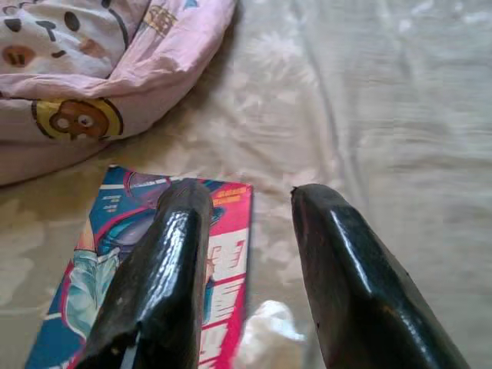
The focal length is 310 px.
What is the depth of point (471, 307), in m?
0.26
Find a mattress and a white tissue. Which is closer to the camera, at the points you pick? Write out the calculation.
Mattress: pixel (361, 98), depth ≈ 41.4 cm
White tissue: pixel (270, 345), depth ≈ 22.4 cm
Compare the depths: 22.4 < 41.4
Closer to the camera: white tissue
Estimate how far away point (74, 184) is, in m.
0.32
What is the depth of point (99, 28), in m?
0.40
